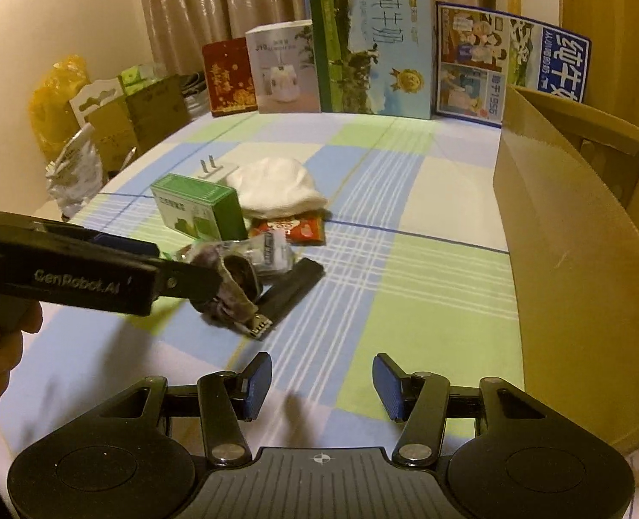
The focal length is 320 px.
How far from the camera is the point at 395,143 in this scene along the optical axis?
43.3 centimetres

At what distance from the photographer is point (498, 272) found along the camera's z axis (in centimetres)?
23.8

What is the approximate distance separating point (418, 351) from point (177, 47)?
2.01 meters

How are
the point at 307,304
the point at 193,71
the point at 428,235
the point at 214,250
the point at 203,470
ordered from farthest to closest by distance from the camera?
1. the point at 193,71
2. the point at 428,235
3. the point at 307,304
4. the point at 214,250
5. the point at 203,470

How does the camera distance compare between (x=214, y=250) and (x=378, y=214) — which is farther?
(x=378, y=214)

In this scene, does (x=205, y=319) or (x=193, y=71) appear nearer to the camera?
(x=205, y=319)

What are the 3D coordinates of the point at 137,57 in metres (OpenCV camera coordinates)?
(-1.119, -1.282, 1.462)

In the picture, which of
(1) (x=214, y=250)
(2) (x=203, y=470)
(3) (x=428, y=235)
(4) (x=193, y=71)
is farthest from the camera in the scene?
(4) (x=193, y=71)

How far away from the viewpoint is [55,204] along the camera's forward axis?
45.05 inches

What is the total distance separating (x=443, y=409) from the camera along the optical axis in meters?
0.07

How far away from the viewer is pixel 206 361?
0.662ft

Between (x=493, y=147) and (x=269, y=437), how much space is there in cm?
48.0

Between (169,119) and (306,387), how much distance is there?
1364mm

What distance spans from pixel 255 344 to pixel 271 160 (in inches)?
7.62

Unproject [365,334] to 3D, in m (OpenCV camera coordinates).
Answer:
(0.031, 0.050, 0.209)

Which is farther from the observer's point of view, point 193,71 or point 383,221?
point 193,71

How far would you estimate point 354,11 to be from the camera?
1.326 ft

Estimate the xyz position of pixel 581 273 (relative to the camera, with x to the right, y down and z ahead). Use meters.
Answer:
(0.122, 0.004, 0.112)

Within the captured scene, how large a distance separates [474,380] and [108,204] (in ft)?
1.66

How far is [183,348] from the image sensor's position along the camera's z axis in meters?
0.21

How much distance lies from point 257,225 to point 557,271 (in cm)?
24.5

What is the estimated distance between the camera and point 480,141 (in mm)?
435

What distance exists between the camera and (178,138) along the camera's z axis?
563 millimetres
